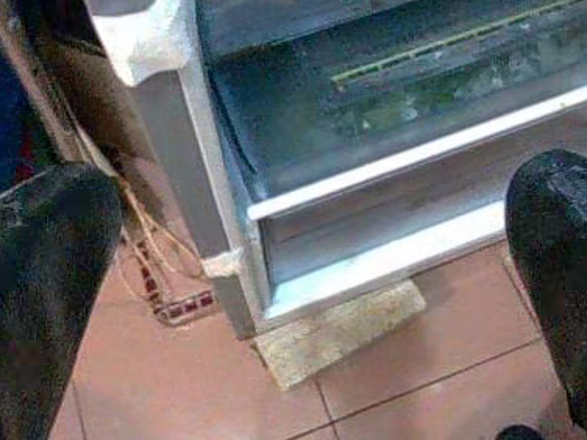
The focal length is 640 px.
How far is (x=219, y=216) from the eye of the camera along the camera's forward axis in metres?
0.39

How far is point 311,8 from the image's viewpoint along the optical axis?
455mm

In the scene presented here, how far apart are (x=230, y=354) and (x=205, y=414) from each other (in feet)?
0.24

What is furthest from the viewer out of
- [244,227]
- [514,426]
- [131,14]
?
[514,426]

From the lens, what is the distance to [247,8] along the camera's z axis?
1.395ft

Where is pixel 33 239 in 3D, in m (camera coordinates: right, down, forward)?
(-0.030, 0.002, 0.073)

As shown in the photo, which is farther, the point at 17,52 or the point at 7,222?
the point at 17,52

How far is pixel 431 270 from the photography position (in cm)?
82.7

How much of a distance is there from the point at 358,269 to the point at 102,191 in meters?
0.63

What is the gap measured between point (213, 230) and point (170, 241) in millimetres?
403

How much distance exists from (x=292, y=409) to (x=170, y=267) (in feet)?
0.75

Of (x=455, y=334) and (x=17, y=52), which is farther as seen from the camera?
(x=455, y=334)

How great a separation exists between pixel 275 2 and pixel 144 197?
0.41 metres

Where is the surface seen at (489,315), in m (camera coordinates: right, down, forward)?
(0.241, 0.117, 0.809)

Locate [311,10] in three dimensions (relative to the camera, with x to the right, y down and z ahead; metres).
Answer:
(0.013, -0.154, 0.457)

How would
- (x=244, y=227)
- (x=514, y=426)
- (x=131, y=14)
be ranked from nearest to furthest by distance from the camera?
1. (x=131, y=14)
2. (x=244, y=227)
3. (x=514, y=426)

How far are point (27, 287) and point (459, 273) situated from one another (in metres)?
0.79

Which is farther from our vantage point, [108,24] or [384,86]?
[384,86]

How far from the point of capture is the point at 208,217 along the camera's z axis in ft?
1.27

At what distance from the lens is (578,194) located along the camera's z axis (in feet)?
0.29

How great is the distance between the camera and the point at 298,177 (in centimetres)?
45.5

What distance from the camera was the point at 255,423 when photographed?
2.555 ft

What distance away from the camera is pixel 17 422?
7.0 centimetres
